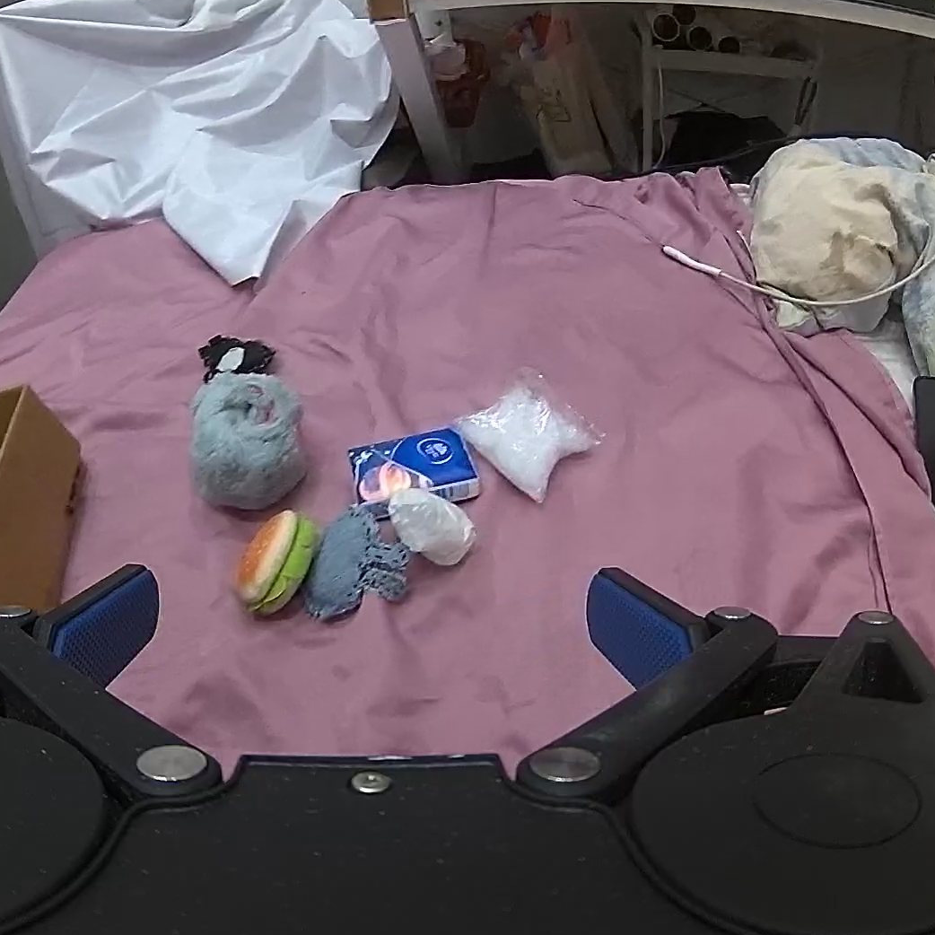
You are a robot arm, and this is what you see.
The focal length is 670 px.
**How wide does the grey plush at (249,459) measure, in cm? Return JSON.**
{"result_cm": 6.7}

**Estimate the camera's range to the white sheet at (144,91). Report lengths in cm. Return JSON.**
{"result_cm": 88.1}

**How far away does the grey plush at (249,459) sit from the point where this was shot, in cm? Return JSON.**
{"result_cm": 39.9}

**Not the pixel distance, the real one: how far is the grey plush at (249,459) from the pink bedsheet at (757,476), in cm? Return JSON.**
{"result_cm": 31.4}

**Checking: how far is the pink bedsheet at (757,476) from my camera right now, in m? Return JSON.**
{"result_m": 0.364}

